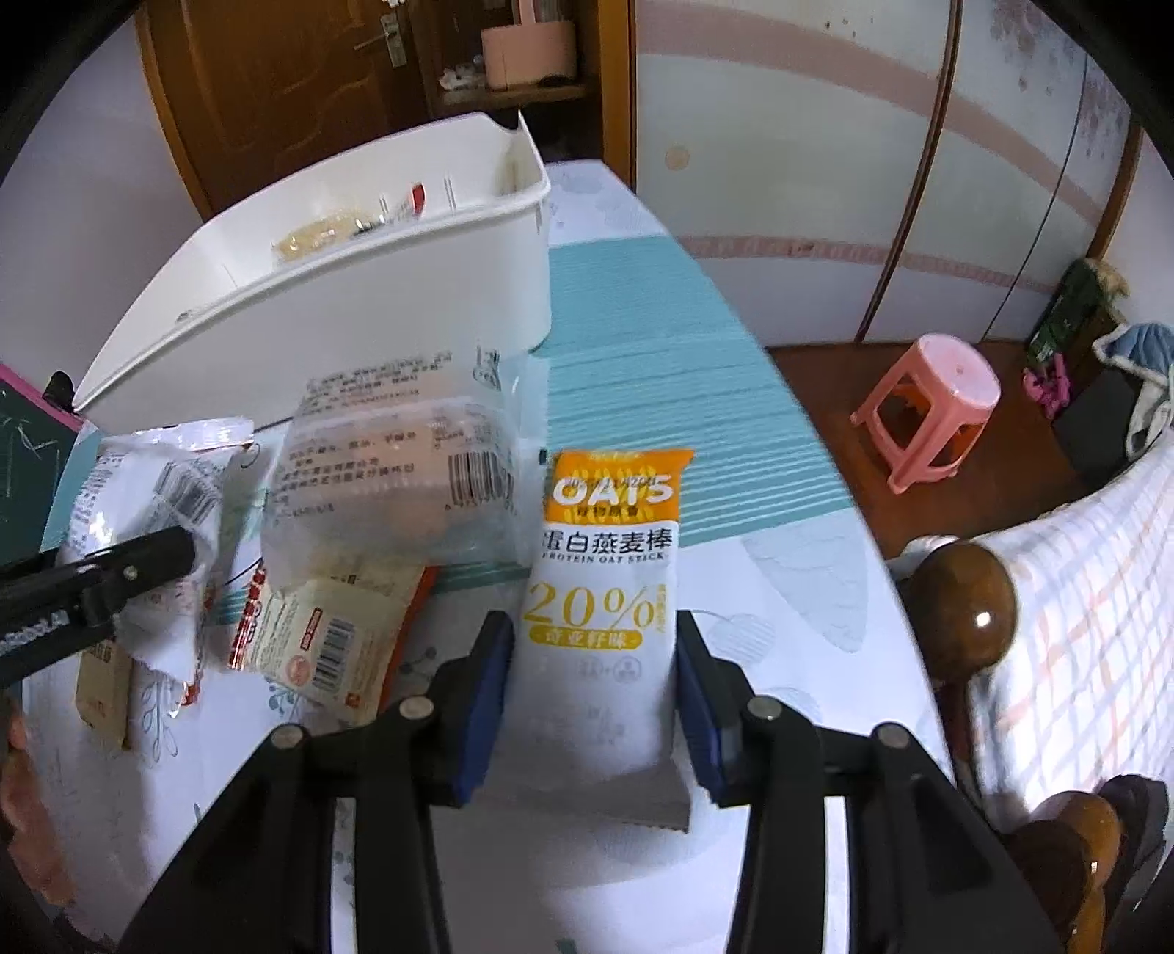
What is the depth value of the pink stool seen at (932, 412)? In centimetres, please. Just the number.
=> 72.4
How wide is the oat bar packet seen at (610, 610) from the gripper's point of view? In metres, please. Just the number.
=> 0.038
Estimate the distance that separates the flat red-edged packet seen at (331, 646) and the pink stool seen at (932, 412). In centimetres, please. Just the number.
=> 103.4
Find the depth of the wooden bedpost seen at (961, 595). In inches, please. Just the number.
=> 8.9
